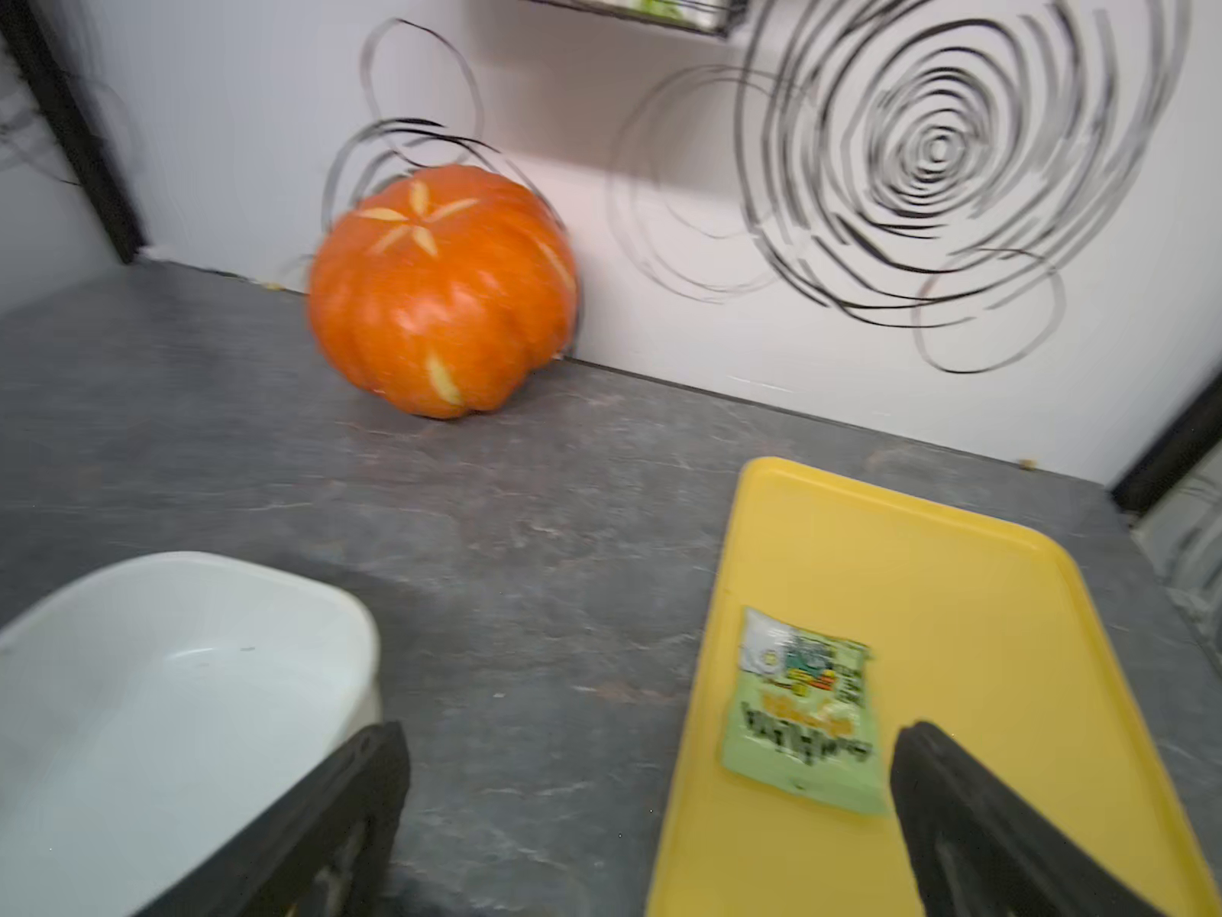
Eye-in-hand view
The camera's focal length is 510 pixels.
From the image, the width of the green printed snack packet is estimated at 85mm.
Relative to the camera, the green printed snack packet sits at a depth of 307mm.
